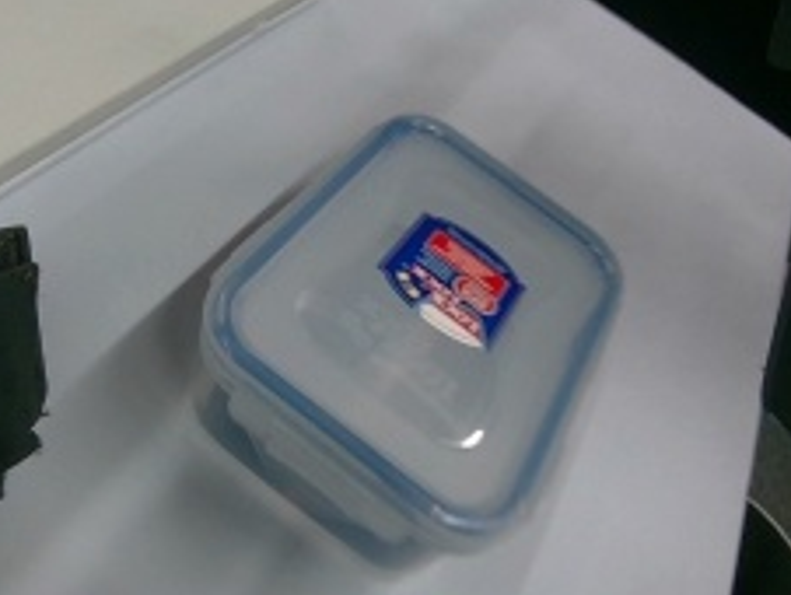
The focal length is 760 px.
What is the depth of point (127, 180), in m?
0.256
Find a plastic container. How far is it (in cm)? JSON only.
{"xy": [411, 302], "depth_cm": 19.9}
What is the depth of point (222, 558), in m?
0.194
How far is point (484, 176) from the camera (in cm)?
24.5
